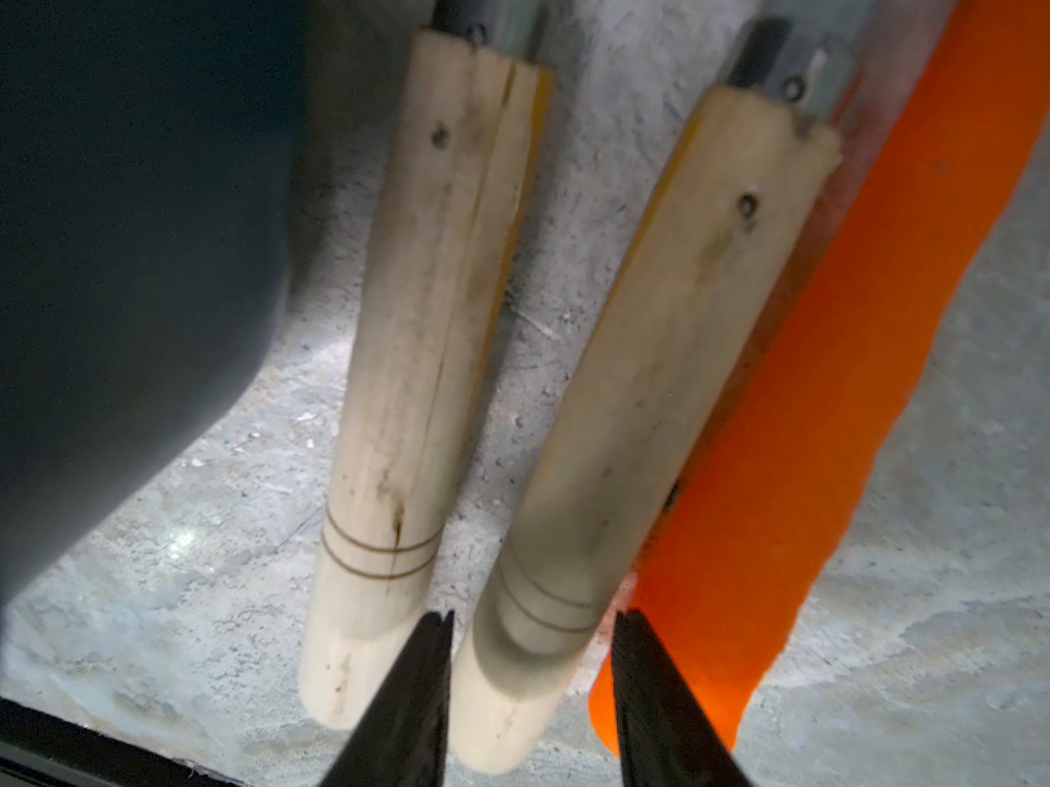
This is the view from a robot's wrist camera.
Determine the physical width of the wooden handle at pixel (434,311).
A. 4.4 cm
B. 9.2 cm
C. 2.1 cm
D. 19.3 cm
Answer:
C
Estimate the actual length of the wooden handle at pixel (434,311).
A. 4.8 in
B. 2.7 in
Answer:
A
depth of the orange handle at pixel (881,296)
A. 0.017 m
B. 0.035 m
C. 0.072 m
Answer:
C
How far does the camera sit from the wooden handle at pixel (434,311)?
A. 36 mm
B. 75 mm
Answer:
B
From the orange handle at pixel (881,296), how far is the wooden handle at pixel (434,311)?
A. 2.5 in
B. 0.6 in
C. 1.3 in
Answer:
A
